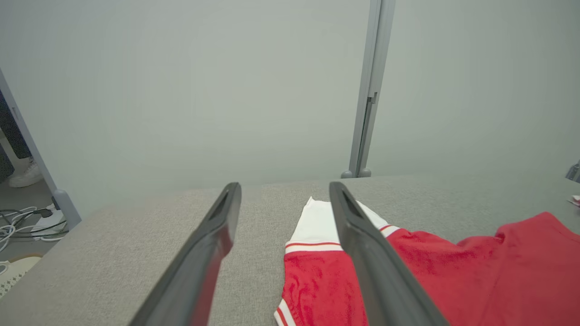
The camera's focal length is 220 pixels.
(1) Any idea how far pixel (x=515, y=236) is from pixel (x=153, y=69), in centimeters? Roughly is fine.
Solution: 81
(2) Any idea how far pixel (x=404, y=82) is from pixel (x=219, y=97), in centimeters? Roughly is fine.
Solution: 56
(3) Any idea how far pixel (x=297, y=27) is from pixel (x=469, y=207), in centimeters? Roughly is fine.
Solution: 57
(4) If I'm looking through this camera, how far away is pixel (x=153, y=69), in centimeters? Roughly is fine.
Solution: 57
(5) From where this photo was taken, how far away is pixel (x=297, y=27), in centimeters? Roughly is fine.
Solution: 58
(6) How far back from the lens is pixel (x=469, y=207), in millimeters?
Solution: 373
